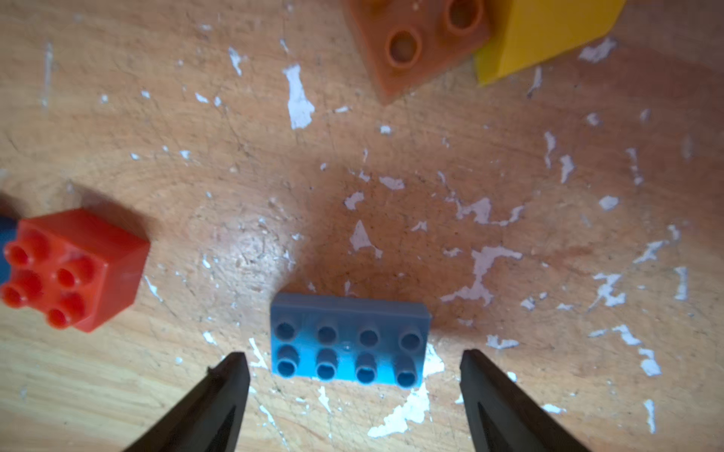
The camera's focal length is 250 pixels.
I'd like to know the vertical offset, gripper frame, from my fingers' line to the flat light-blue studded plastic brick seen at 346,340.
Up: 0.005 m.
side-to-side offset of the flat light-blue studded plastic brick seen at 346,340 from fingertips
Left: 0.004 m.
